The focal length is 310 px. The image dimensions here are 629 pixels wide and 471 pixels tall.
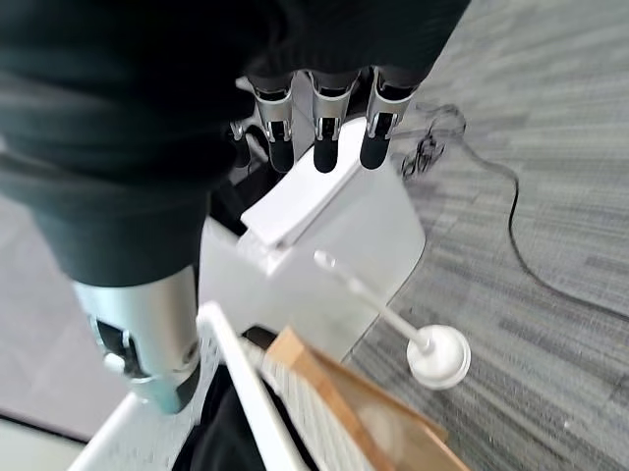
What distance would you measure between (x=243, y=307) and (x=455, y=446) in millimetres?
495

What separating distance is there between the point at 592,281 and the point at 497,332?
19.6 centimetres

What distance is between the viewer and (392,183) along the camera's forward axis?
2.553 ft

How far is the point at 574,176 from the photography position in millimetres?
753

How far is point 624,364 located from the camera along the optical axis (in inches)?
19.49

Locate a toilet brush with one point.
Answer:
[431, 354]

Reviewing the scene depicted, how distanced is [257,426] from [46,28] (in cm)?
19.1

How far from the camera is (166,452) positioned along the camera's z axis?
0.29 meters

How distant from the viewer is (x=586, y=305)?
58.3 cm

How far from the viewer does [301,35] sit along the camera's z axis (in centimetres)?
6.3

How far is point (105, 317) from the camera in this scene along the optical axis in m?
0.07

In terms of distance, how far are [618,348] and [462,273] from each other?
1.095 feet

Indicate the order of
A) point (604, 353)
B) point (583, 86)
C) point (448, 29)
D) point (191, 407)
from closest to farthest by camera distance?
point (448, 29)
point (191, 407)
point (604, 353)
point (583, 86)

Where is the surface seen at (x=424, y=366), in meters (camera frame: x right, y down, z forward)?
(0.288, 0.270, 0.716)

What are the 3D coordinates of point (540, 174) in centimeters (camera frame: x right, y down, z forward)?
(63.7, -20.1, 82.2)

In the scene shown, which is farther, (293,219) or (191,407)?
(293,219)

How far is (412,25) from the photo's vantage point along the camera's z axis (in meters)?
0.07

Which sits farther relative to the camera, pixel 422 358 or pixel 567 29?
pixel 567 29
